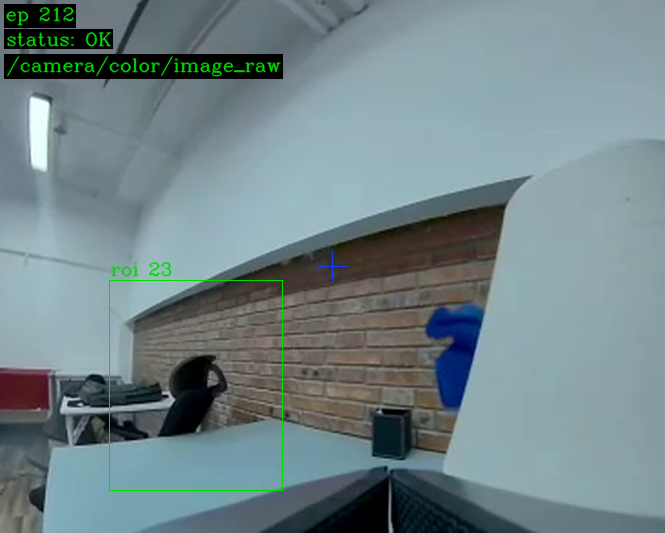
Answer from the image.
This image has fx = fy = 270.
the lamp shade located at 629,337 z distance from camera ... 57 mm
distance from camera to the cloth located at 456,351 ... 252 mm
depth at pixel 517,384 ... 89 mm
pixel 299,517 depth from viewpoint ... 58 mm
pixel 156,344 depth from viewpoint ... 2564 mm
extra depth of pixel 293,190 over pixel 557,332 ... 1046 mm
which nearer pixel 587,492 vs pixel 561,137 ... pixel 587,492
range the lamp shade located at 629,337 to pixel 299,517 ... 123 mm
